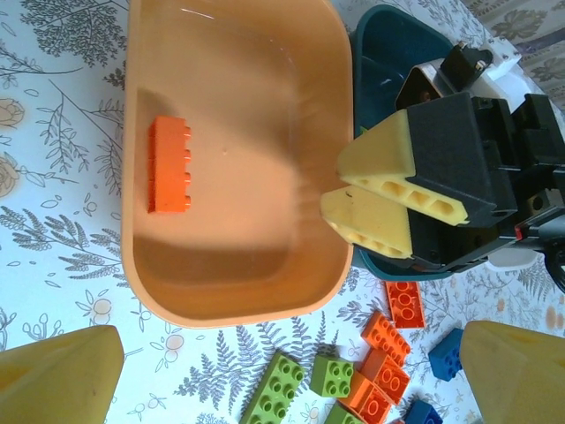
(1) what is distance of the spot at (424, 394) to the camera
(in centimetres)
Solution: The depth is 40.4 cm.
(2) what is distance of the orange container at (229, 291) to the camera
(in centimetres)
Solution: The depth is 26.5 cm.
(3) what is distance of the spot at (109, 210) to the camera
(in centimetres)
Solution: The depth is 23.5 cm.
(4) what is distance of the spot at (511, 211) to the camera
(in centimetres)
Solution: The depth is 14.4 cm.
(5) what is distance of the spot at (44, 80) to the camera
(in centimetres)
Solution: The depth is 21.8 cm.
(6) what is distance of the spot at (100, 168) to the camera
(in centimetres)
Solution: The depth is 23.3 cm.
